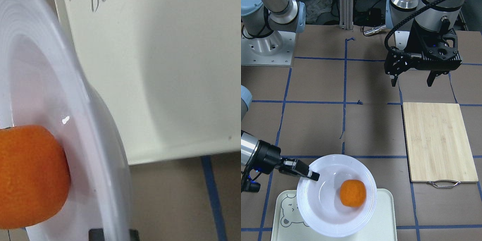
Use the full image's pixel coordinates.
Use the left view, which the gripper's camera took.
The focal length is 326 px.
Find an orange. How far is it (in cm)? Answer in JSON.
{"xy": [17, 185], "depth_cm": 19.0}
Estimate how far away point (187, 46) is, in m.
0.272
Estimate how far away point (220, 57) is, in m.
0.248
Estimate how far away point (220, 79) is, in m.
0.251
